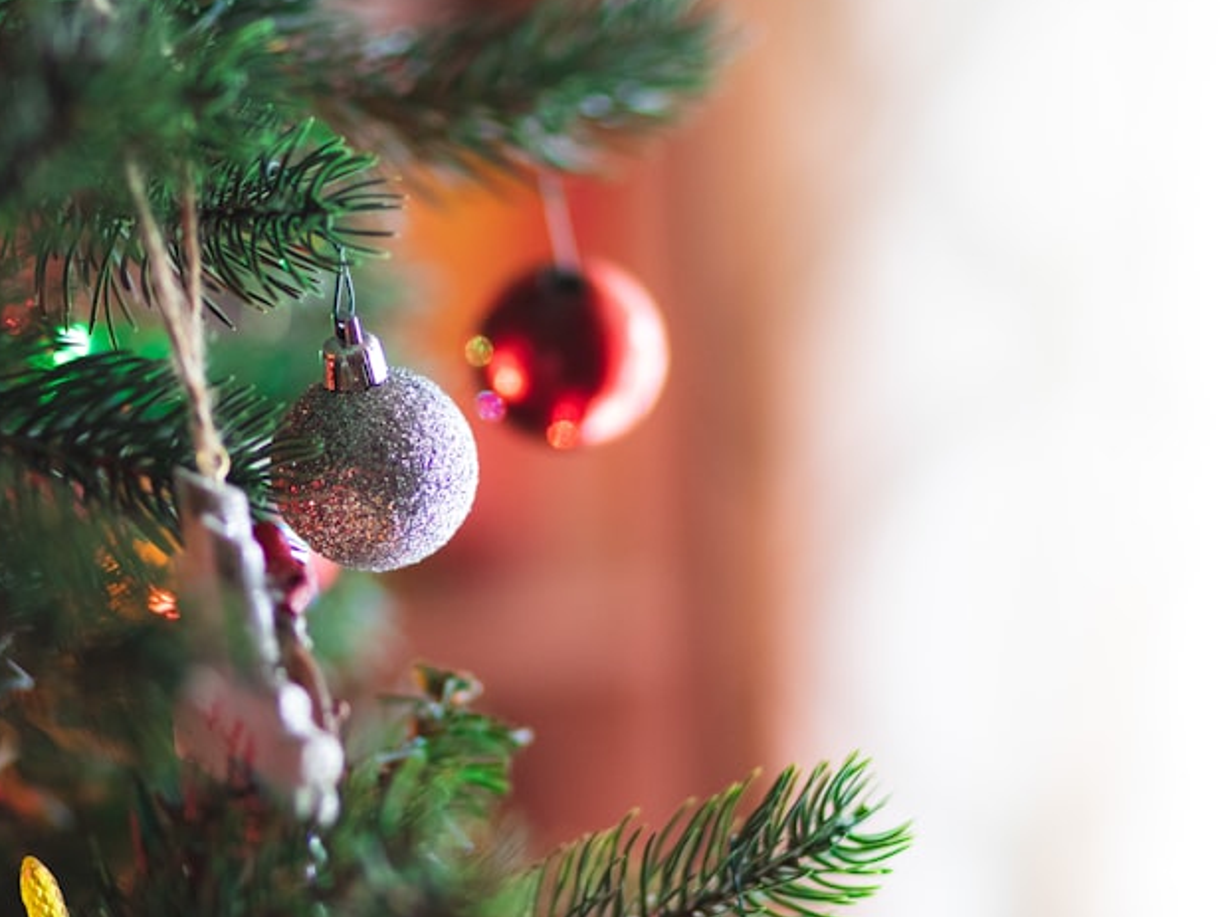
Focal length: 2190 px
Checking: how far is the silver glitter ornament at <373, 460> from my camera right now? About 385 millimetres.
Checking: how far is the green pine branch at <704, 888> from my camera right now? About 388 millimetres.
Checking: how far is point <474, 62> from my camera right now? About 495 millimetres.
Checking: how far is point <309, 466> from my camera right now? About 384 millimetres.
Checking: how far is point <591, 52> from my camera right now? About 509 millimetres.
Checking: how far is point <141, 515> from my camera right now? About 378 millimetres.
